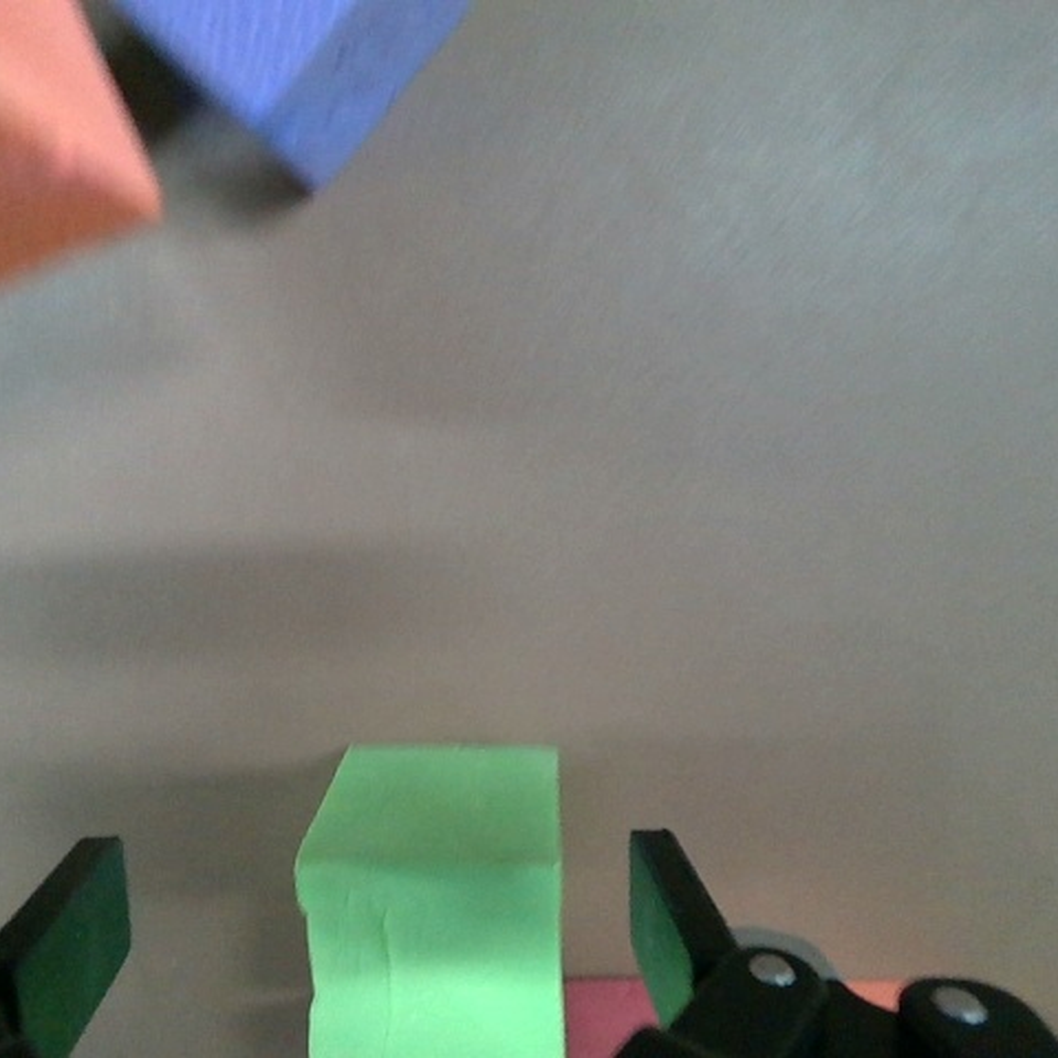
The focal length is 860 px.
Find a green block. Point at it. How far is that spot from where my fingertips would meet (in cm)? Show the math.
Where the fingertips would meet: at (381, 843), depth ≈ 16.4 cm
Green block: at (433, 895), depth ≈ 18.3 cm
Ahead = object depth − fingertip depth = 18.3 − 16.4 = 1.9 cm
Right of the fingertips ≈ 1.0 cm
Down from the fingertips ≈ 1.8 cm
Distance = √(ahead² + right² + down²) = √(1.9² + 1.0² + 1.8²) = 2.8 cm
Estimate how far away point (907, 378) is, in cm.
21.5
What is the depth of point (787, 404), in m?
0.218
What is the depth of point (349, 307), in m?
0.224
